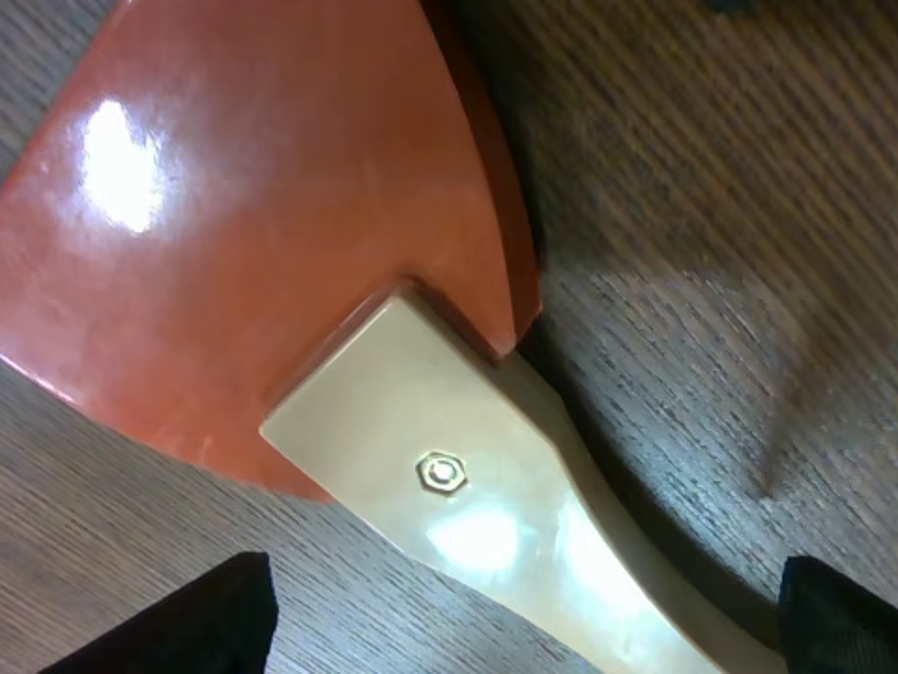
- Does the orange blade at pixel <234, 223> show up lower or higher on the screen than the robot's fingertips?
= higher
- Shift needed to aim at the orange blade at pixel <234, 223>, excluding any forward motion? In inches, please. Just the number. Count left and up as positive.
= [1.5, 2.0]
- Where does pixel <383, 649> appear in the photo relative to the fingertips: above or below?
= below
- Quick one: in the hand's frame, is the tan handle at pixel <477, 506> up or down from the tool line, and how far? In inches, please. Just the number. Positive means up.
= 0.4
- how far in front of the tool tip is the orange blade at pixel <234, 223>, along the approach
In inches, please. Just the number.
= 0.3
